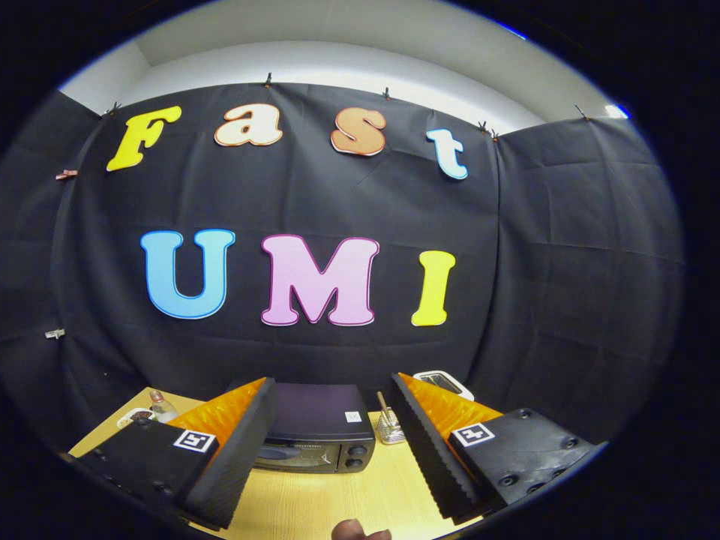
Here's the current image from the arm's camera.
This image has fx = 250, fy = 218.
- How far is the toaster oven from me, looking through this camera? Report lengths in centimeters. Answer in JSON.
- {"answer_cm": 34.2}
